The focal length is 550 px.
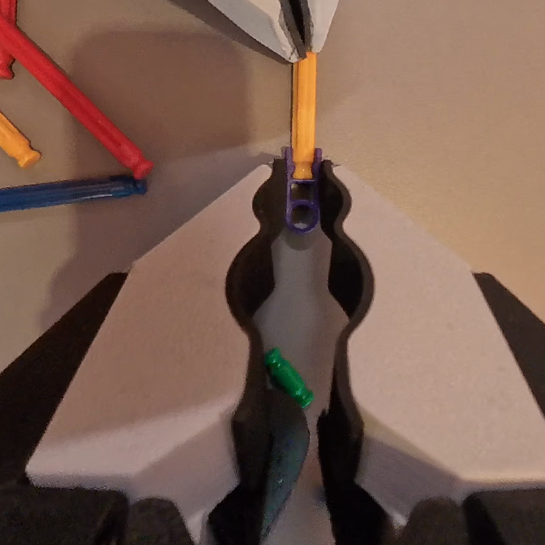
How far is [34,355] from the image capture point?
8.1 cm

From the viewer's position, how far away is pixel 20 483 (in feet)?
0.218

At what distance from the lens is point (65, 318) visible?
87 mm

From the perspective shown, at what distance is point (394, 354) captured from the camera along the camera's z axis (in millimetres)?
80

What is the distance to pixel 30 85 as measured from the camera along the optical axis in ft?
0.493

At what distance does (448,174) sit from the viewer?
0.503 ft

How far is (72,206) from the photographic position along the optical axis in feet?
0.506

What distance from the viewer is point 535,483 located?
0.211 feet

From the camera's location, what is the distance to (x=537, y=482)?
0.064 meters
